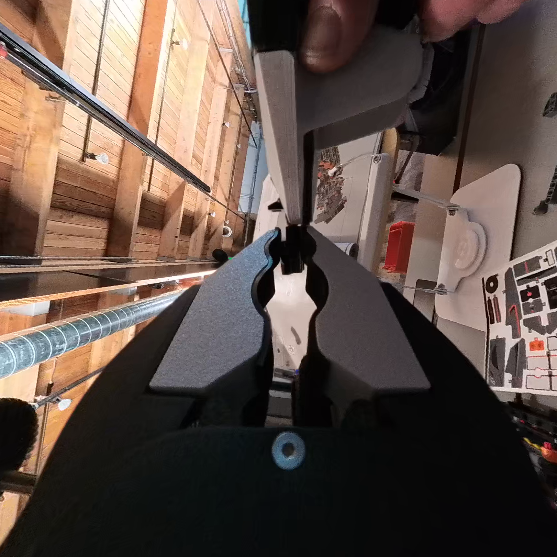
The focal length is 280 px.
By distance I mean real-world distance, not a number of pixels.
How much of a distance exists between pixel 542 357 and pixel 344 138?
305mm

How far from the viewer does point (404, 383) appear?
65 millimetres

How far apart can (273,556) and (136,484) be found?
24 mm

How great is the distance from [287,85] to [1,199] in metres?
3.134

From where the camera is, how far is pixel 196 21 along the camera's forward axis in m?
4.487

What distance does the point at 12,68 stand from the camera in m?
2.128

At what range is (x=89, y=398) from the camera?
0.066 meters

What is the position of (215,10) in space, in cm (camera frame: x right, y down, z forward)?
(-107.1, -469.6, 452.1)

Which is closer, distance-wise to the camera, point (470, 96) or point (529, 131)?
point (529, 131)

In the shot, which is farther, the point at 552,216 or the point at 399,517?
the point at 552,216

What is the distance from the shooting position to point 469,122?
1.504ft

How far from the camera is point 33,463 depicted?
316.5 cm

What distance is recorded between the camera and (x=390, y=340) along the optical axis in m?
0.074

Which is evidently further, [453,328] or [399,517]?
[453,328]

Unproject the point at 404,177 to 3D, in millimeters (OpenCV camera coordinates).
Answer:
(1457, -1167, 3007)

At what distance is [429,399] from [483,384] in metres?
0.014

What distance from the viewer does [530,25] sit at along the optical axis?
33.5 centimetres
